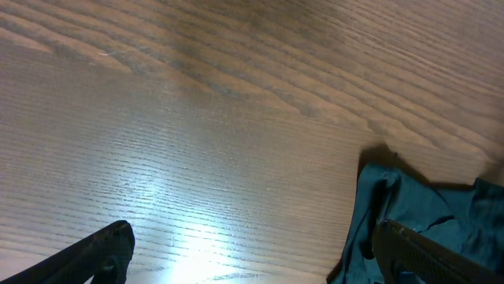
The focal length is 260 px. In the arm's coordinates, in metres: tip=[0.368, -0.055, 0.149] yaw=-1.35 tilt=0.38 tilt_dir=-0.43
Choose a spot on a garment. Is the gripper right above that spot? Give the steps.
Garment: pixel (453, 216)
Spot straight below the gripper: (213, 152)
Gap right in the picture ≈ 0.300 m
Gap up in the picture ≈ -0.092 m
Picture right, in the arm's axes = (cos(yaw), sin(yaw)) = (cos(-1.35), sin(-1.35)) = (0.219, -0.976)
Picture up, in the arm's axes = (-sin(yaw), cos(yaw)) = (0.976, 0.219)
Move = gap right × picture right + gap up × picture up = 0.300 × (0.219, -0.976) + (-0.092) × (0.976, 0.219) = (-0.024, -0.313) m
Target = tip + move = (0.368, -0.055) + (-0.024, -0.313) = (0.344, -0.368) m
Length of the move = √((-0.024)² + (-0.313)²) = 0.314 m
Lined up (within 0.02 m)? 0.314 ≥ 0.02, so no
